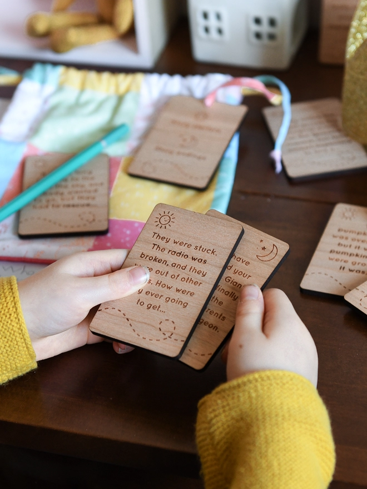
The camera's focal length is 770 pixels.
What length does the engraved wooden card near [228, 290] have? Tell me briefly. 8.0cm, roughly.
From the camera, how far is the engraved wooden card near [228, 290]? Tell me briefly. Estimated at 40.8cm.
